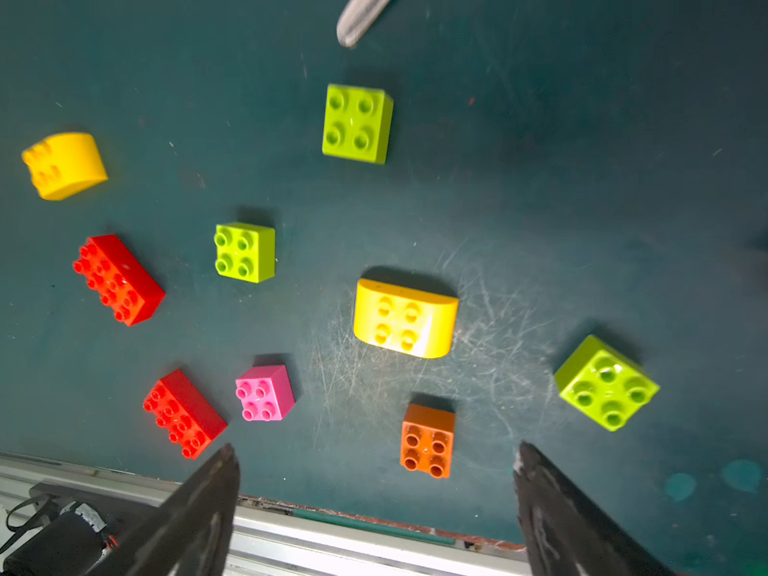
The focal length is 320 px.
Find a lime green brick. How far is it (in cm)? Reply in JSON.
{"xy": [603, 382], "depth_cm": 16.0}
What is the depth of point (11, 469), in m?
0.395
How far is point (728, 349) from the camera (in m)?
0.158
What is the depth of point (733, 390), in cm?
16.2
